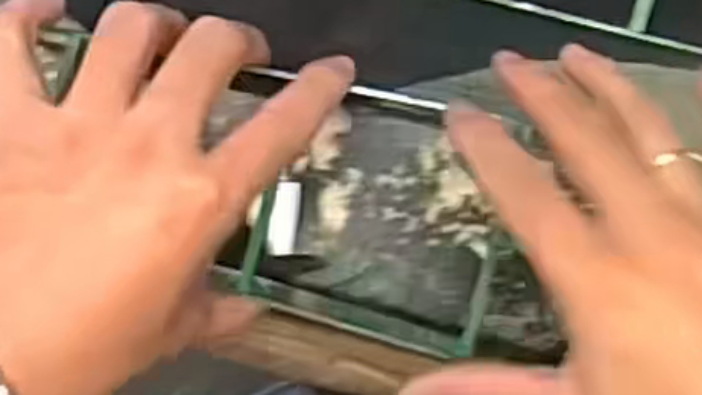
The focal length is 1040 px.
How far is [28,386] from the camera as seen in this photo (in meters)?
0.336

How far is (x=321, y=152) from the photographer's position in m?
0.530

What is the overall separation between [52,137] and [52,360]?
2.85 inches

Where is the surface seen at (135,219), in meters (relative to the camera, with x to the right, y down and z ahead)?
(-0.065, 0.006, 0.345)

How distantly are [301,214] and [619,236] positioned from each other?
0.740ft

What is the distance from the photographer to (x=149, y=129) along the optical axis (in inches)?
14.01

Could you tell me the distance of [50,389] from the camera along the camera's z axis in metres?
0.341

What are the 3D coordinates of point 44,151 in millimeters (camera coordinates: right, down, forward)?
(-96, -16, 360)

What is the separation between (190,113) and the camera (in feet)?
1.185

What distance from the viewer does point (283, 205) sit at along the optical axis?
1.744 feet

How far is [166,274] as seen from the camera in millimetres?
350

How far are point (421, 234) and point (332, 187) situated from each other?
0.050 meters

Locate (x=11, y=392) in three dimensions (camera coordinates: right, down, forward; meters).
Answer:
(-0.096, 0.056, 0.334)

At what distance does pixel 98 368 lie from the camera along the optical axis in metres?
0.349

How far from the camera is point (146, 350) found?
0.360 metres

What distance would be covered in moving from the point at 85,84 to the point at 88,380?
3.80 inches

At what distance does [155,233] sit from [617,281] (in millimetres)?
146

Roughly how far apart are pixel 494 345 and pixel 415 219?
7.4cm
